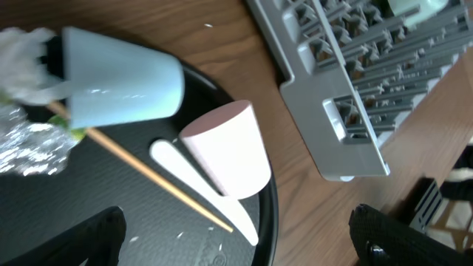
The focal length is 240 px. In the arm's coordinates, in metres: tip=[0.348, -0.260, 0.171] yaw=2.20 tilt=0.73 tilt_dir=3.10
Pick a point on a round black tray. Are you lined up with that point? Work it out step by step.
Round black tray: pixel (48, 202)
Going straight down, the gripper lands at: (154, 179)
Error right in the picture ≈ -0.087 m
Error up in the picture ≈ -0.018 m
Picture right, in the arm's axes = (cos(yaw), sin(yaw)) = (cos(2.20), sin(2.20)) = (-0.589, 0.808)
Picture up, in the arm's axes = (-sin(yaw), cos(yaw)) = (-0.808, -0.589)
Move = error right × picture right + error up × picture up = -0.087 × (-0.589, 0.808) + (-0.018) × (-0.808, -0.589) = (0.066, -0.060) m
Target = tip + move = (0.348, -0.260) + (0.066, -0.060) = (0.414, -0.320) m
Length of the move = √(0.066² + (-0.060)²) = 0.089 m
Lined up (within 0.02 m)? 0.089 ≥ 0.02, so no
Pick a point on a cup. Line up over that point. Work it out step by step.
Cup: pixel (220, 137)
Going straight down, the gripper lands at: (154, 179)
Error right in the picture ≈ 0.044 m
Error up in the picture ≈ 0.041 m
Picture right, in the arm's axes = (cos(yaw), sin(yaw)) = (cos(2.20), sin(2.20)) = (-0.589, 0.808)
Picture up, in the arm's axes = (-sin(yaw), cos(yaw)) = (-0.808, -0.589)
Move = error right × picture right + error up × picture up = 0.044 × (-0.589, 0.808) + 0.041 × (-0.808, -0.589) = (-0.059, 0.011) m
Target = tip + move = (0.348, -0.260) + (-0.059, 0.011) = (0.289, -0.249) m
Length of the move = √((-0.059)² + 0.011²) = 0.060 m
Lined up already (within 0.02 m)? 0.060 ≥ 0.02, so no
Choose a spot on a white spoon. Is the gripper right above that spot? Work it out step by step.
White spoon: pixel (165, 154)
Going straight down, the gripper lands at: (154, 179)
Error right in the picture ≈ 0.009 m
Error up in the picture ≈ 0.026 m
Picture right, in the arm's axes = (cos(yaw), sin(yaw)) = (cos(2.20), sin(2.20)) = (-0.589, 0.808)
Picture up, in the arm's axes = (-sin(yaw), cos(yaw)) = (-0.808, -0.589)
Move = error right × picture right + error up × picture up = 0.009 × (-0.589, 0.808) + 0.026 × (-0.808, -0.589) = (-0.026, -0.008) m
Target = tip + move = (0.348, -0.260) + (-0.026, -0.008) = (0.322, -0.268) m
Length of the move = √((-0.026)² + (-0.008)²) = 0.027 m
Lined up (within 0.02 m)? 0.027 ≥ 0.02, so no
